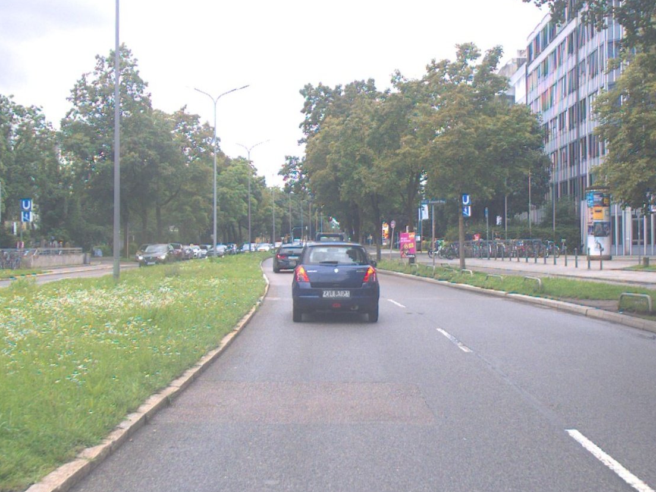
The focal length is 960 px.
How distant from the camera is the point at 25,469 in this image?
5867mm

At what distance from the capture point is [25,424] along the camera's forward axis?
688 centimetres

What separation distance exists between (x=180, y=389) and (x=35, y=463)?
3517 mm

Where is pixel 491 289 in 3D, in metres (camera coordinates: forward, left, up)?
(28.93, -4.95, -1.26)

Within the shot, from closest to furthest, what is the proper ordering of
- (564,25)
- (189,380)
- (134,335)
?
(189,380)
(134,335)
(564,25)

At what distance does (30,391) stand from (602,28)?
50.4ft

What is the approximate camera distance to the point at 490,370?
1177 cm

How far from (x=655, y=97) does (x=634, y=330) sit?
41.7 m

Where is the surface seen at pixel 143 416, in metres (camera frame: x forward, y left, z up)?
(7.98, 1.52, -1.34)

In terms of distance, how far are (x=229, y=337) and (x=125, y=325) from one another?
1561 millimetres

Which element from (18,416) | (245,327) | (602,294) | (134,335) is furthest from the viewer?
(602,294)

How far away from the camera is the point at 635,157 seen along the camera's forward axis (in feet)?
180

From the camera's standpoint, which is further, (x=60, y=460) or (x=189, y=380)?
(x=189, y=380)

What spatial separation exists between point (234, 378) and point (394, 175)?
46.7 m

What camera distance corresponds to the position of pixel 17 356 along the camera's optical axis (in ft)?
34.7

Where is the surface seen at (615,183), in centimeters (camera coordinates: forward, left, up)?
(5559, -1683, 348)

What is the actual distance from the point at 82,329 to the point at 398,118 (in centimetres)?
3611

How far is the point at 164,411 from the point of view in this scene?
870cm

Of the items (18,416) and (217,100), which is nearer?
(18,416)

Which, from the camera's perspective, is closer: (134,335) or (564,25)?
(134,335)

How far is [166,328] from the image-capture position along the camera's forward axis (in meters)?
14.7

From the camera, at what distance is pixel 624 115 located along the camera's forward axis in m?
58.4

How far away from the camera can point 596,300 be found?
22.9 metres
